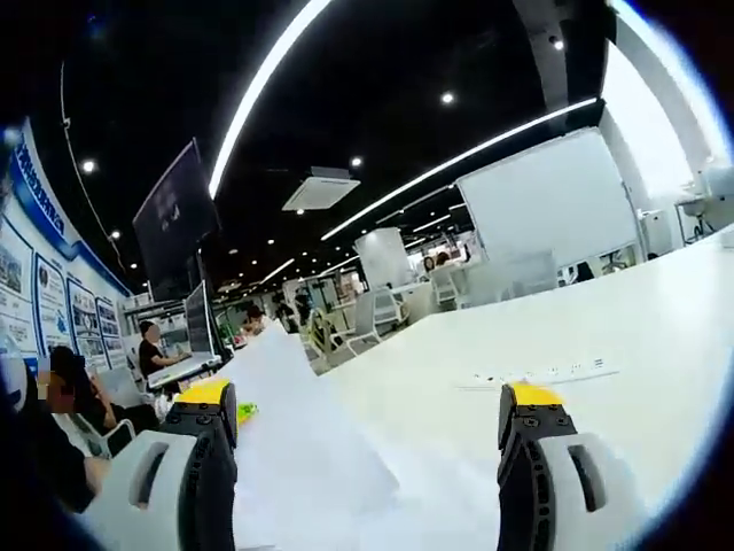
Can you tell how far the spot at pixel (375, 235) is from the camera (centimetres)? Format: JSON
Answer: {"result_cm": 528.0}
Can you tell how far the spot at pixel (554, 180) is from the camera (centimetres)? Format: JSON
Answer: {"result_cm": 81.9}
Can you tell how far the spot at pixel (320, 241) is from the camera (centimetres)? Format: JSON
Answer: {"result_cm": 534.6}
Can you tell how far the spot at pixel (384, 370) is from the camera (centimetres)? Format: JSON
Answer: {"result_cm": 60.2}
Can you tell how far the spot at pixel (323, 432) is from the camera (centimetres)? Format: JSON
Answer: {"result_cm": 24.0}
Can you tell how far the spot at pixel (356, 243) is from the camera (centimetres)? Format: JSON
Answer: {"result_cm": 538.9}
